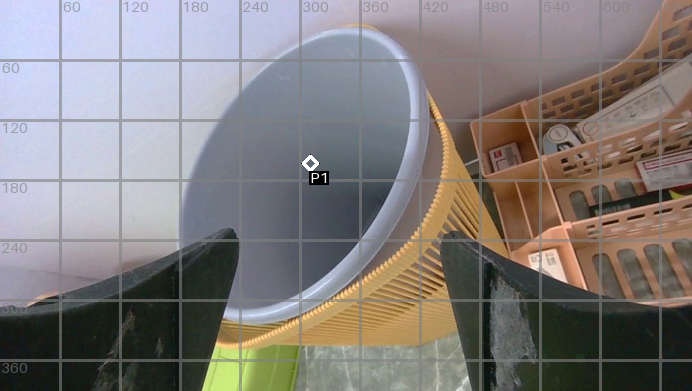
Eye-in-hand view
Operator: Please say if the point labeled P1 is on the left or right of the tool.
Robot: Left
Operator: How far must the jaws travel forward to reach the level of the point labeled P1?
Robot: 21.0 centimeters
